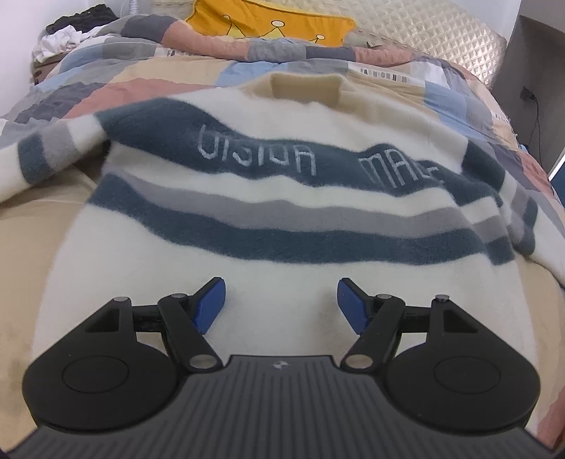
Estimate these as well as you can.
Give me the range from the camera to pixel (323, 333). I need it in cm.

Relative to the camera, pixel (323, 333) sits at a depth of 15.4 cm.

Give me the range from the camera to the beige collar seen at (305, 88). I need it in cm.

Relative to the camera, the beige collar seen at (305, 88) sits at a depth of 40.3 cm.

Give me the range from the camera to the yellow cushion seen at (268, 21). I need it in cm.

Relative to the camera, the yellow cushion seen at (268, 21) sits at a depth of 76.6 cm.

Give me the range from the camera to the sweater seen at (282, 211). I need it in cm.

Relative to the camera, the sweater seen at (282, 211) sits at a depth of 22.0 cm.

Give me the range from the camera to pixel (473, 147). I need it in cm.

Relative to the camera, pixel (473, 147) sits at a depth of 36.7 cm.

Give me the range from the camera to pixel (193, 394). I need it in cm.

Relative to the camera, pixel (193, 394) sits at a depth of 4.7 cm.

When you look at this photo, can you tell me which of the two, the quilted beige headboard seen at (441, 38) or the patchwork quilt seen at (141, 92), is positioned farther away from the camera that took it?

Of the quilted beige headboard seen at (441, 38) and the patchwork quilt seen at (141, 92), the more distant from the viewpoint is the quilted beige headboard.

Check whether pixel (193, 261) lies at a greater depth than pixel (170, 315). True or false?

True.

